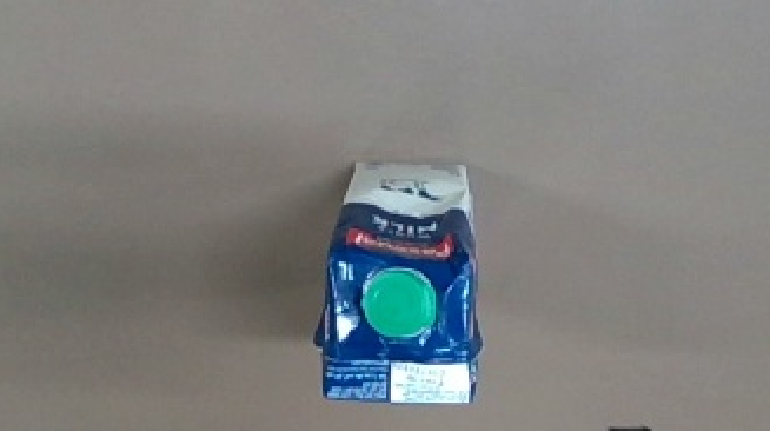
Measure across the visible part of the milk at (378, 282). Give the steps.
True size: about 7.2 cm
Opposite edges: (326, 282), (476, 282)
Apparent size = 476 - 326 = 150 px
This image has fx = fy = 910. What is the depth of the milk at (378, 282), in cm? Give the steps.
Distance = focal length * true size / apparent size = 910 * 7.2 / 150 = 43.7 cm
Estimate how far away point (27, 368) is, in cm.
63.9
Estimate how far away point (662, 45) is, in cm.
60.8
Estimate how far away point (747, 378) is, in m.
0.633
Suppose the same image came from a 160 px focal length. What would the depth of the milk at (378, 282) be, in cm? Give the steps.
Distance = focal length * true size / apparent size = 160 * 7.2 / 150 = 7.7 cm
